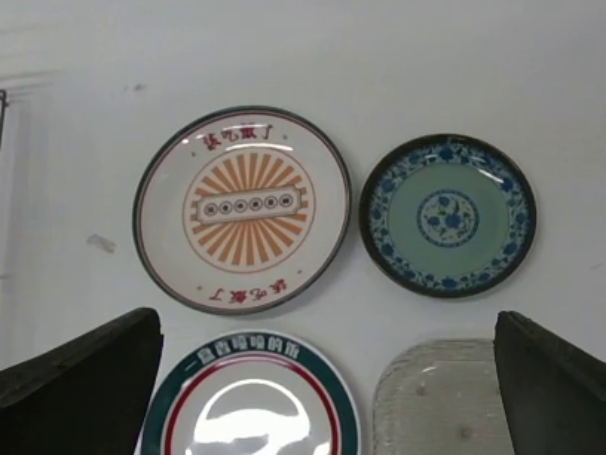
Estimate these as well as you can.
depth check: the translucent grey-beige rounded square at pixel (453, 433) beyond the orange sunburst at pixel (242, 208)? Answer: No
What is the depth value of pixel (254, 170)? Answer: 21.8 in
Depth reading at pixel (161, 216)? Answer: 21.8 in
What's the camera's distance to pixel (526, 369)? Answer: 4.7 in
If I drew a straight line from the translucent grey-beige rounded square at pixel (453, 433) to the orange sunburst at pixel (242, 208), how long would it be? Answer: 10.5 in
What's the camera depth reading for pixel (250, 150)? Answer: 22.1 in
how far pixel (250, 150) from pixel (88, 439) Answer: 18.3 in
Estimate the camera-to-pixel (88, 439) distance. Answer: 4.4 in
